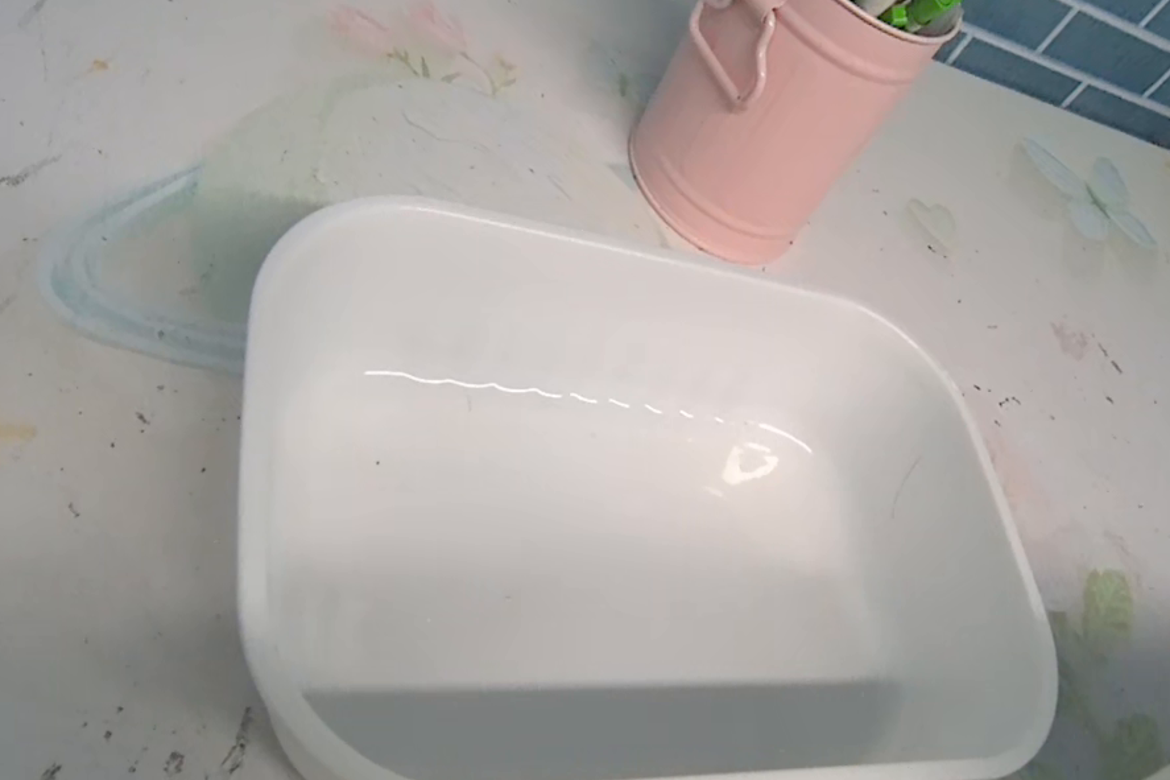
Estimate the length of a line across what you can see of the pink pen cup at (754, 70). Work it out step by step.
True size ≈ 8.6 cm
Edge pixels: (687, 18), (859, 152)
Size in pixels = √((859 − 687)² + (152 − 18)²) = 218 px
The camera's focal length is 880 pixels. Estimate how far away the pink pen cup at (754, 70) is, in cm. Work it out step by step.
Distance = focal length × true size / size in pixels = 880 × 8.6 / 218 = 34.7 cm
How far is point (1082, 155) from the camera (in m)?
0.634
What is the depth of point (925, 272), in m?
0.479
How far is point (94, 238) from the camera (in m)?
0.278
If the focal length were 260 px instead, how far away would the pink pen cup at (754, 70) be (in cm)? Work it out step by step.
Distance = focal length × true size / size in pixels = 260 × 8.6 / 218 = 10.3 cm
